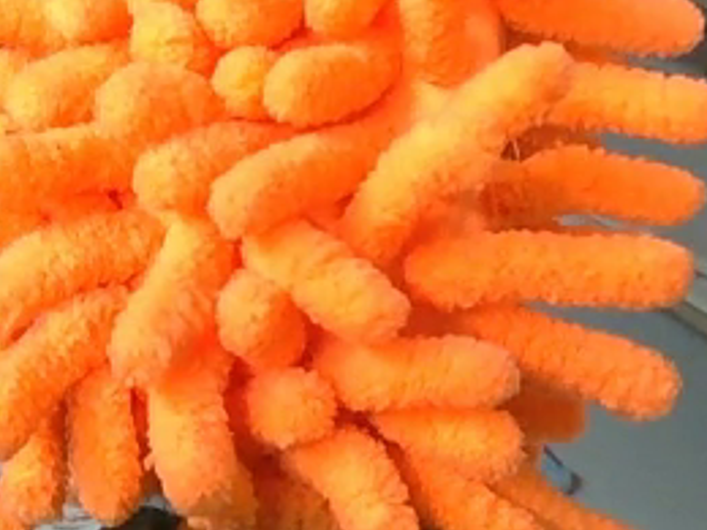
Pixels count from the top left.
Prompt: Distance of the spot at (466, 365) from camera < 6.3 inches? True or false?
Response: True.

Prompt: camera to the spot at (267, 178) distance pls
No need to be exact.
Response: The spot at (267, 178) sits about 4 inches away.

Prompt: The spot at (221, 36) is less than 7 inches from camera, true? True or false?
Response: True.

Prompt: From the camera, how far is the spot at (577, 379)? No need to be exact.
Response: That's 4 inches.

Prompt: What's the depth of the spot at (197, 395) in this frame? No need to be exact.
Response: About 4 inches from the camera.

